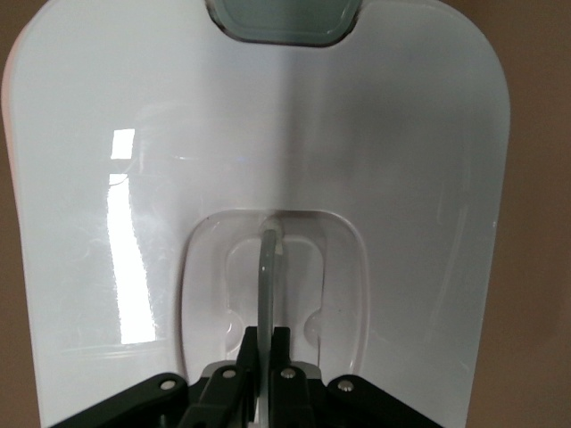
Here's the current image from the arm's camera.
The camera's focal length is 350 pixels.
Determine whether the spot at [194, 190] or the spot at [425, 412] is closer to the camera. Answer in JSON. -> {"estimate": "spot at [194, 190]"}
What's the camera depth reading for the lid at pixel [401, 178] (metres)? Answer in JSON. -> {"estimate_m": 0.208}
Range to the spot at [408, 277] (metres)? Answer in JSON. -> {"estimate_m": 0.221}
